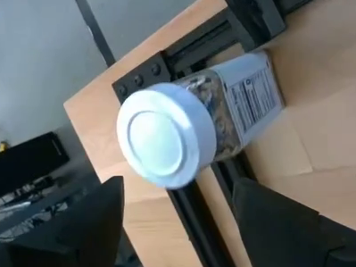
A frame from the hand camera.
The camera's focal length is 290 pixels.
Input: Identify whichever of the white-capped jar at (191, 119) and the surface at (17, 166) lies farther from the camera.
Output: The surface at (17, 166).
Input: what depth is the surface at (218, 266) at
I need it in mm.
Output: Roughly 251 mm.
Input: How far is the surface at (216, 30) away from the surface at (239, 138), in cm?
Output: Roughly 8.2 cm.
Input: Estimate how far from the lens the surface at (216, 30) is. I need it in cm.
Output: Roughly 18.6 cm.
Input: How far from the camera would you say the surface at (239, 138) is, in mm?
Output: Roughly 137 mm.
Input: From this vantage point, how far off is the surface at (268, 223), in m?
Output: Roughly 0.082 m.
